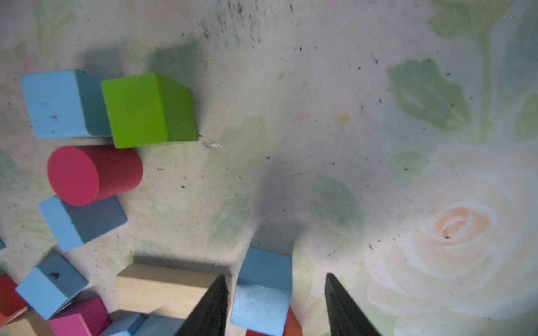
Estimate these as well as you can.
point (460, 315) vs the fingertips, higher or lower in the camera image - lower
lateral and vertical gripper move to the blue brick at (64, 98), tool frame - left: 10.3 cm and up: 7.7 cm
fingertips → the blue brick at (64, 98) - 13.3 cm
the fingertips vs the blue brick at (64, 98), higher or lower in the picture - lower
